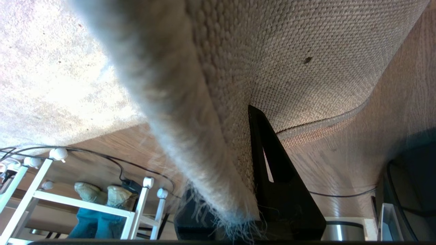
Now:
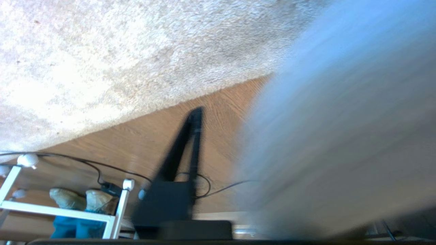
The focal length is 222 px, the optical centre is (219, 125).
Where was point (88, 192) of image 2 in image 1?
[109, 187]
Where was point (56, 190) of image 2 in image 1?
[80, 184]
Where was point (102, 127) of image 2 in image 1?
[128, 126]
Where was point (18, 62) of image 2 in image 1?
[60, 62]
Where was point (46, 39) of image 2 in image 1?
[86, 41]
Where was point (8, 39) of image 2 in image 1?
[54, 41]
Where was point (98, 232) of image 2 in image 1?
[117, 227]
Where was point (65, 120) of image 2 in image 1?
[95, 118]
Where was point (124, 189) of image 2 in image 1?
[144, 186]
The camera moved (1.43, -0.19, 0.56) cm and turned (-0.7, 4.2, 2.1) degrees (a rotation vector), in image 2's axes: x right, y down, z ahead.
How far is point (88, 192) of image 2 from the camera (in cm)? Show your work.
Match in image 1: (109, 187)
Lens distortion: small
With the camera's turn undone = (109, 187) rotated by (0.7, -4.2, -2.1) degrees = (91, 191)
Shift in x = 91 - 88 = 3 px, too small to triangulate
Depth ≈ 100.6 cm
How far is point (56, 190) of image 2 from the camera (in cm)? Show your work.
Match in image 1: (80, 184)
Lens distortion: small
With the camera's turn undone = (80, 184) rotated by (0.7, -4.2, -2.1) degrees = (59, 190)
Shift in x = 59 - 56 = 3 px, too small to triangulate
Depth ≈ 103.2 cm
